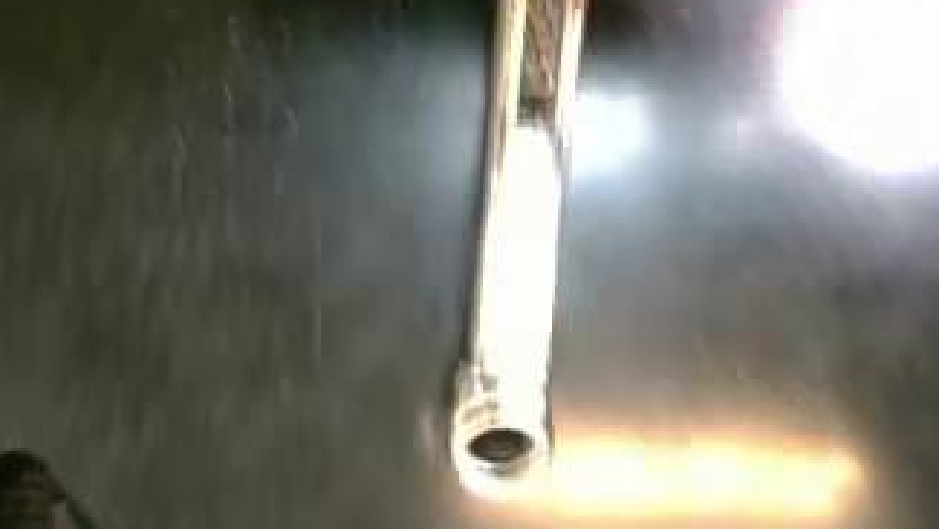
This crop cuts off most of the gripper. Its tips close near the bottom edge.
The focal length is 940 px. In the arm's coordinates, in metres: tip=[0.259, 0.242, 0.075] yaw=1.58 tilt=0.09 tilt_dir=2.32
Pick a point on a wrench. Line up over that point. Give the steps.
Wrench: pixel (535, 73)
Spot straight below the gripper: (487, 209)
Offset right in the picture ~ 0.008 m
Offset up in the picture ~ 0.024 m
Picture right, in the arm's axes = (cos(yaw), sin(yaw)) = (cos(1.58), sin(1.58)) = (-0.009, 1.000)
Picture up, in the arm's axes = (-sin(yaw), cos(yaw)) = (-1.000, -0.009)
Move = offset right * picture right + offset up * picture up = 0.008 * (-0.009, 1.000) + 0.024 * (-1.000, -0.009) = (-0.024, 0.008) m
New position = tip + move = (0.259, 0.242) + (-0.024, 0.008) = (0.235, 0.250) m
Length of the move = sqrt((-0.024)**2 + 0.008**2) = 0.025 m
Lined up before the move (within 0.02 m)? 0.025 >= 0.02, so no
